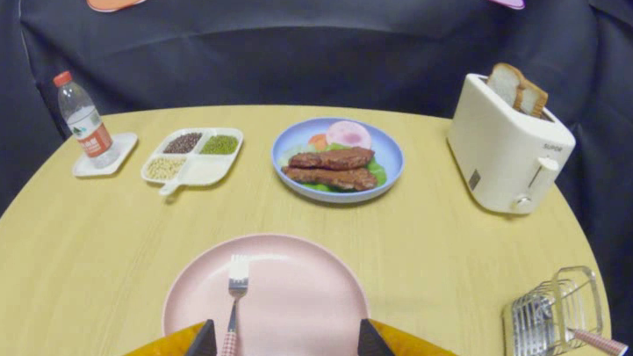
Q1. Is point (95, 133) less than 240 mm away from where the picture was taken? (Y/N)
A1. N

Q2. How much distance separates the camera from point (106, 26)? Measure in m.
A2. 0.479 m

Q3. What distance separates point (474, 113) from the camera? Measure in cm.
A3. 38.8 cm

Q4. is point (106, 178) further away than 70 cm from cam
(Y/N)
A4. N

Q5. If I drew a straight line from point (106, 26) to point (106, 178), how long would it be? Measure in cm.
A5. 51.0 cm

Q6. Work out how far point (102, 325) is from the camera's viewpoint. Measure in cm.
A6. 20.2 cm

